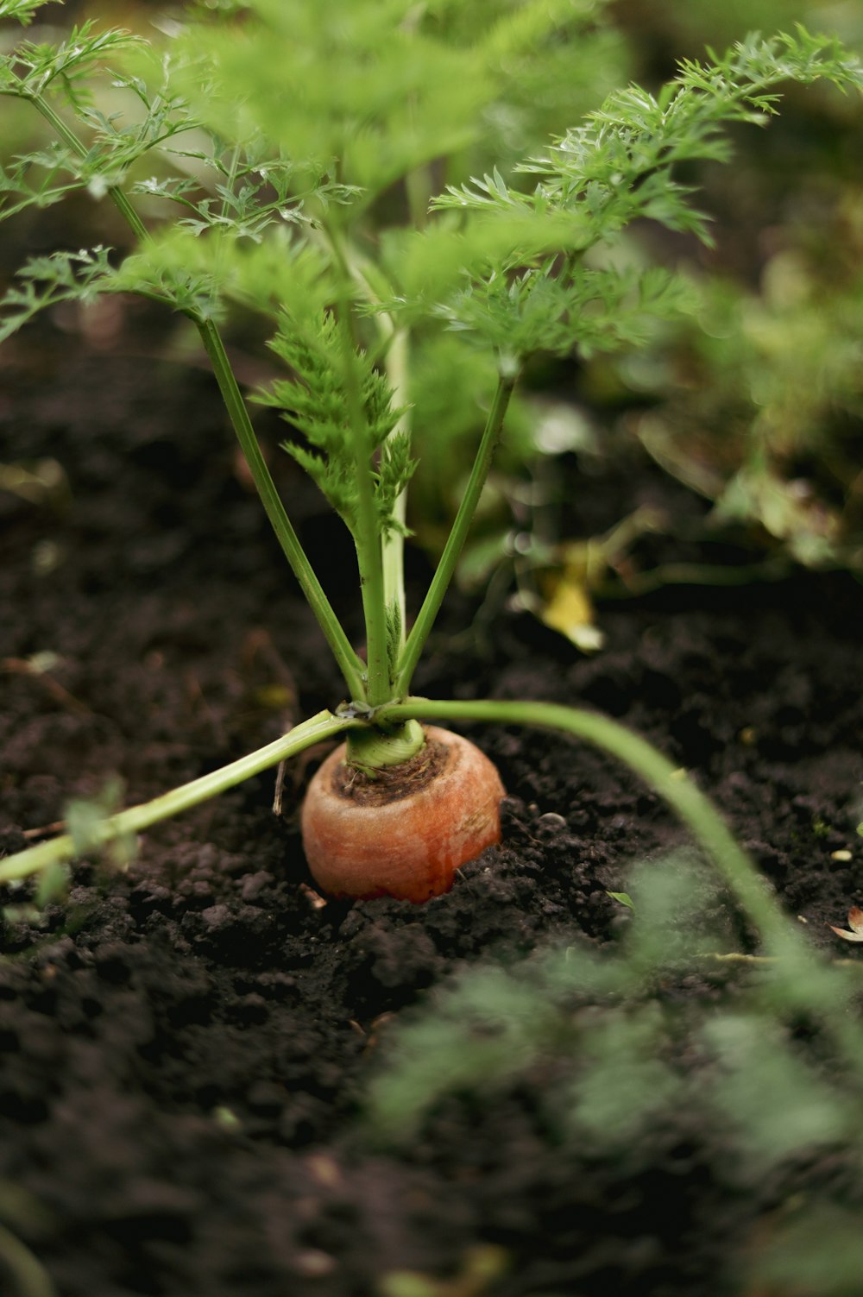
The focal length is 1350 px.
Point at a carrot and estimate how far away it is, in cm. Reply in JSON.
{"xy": [400, 820], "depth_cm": 26.0}
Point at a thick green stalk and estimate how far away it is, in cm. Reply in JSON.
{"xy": [247, 443], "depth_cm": 25.5}
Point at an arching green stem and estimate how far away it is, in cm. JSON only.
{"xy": [651, 776], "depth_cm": 22.5}
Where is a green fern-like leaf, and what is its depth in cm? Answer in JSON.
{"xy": [334, 419], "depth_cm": 24.3}
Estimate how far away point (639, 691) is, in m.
0.32
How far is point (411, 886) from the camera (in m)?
0.26
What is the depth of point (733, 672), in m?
0.33
